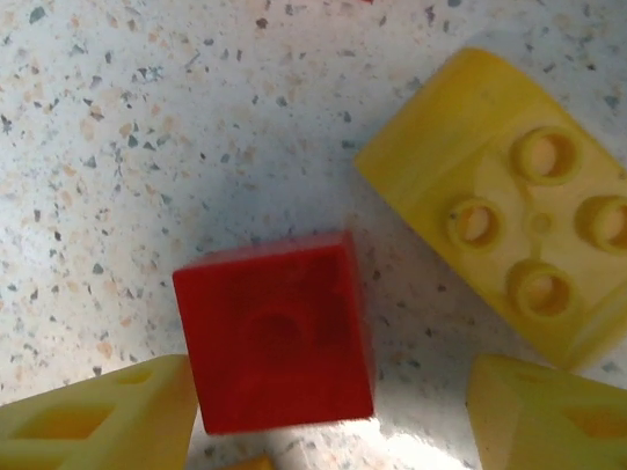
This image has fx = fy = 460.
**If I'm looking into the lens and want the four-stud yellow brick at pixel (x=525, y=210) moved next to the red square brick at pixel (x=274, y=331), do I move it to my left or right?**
Right

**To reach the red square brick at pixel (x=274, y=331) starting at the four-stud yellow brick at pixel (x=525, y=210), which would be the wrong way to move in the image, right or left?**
Right

